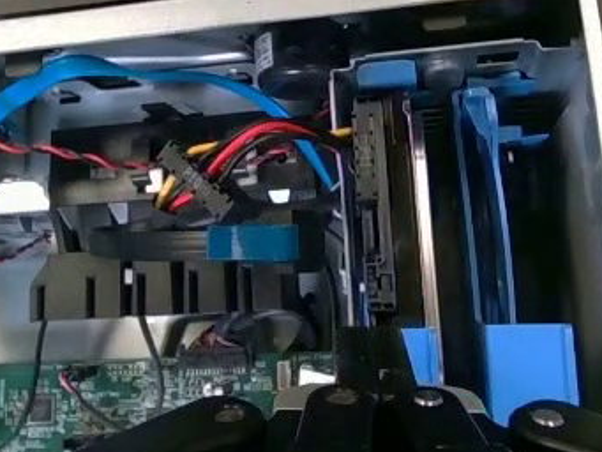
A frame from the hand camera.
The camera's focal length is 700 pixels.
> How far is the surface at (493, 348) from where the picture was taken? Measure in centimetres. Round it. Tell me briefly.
The surface at (493, 348) appears at a camera distance of 18 cm.
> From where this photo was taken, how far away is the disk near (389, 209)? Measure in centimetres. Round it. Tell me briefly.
The camera sees the disk near (389, 209) at a depth of 19 cm.
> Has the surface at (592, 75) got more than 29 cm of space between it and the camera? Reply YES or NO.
NO
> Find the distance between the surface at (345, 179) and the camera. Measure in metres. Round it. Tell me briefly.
Looking through the camera, the surface at (345, 179) is about 0.20 m away.
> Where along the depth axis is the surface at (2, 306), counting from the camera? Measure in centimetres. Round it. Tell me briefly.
The surface at (2, 306) lies at roughly 37 cm from the camera.
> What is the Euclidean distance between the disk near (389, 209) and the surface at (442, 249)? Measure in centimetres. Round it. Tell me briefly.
The distance from the disk near (389, 209) to the surface at (442, 249) is 3 cm.
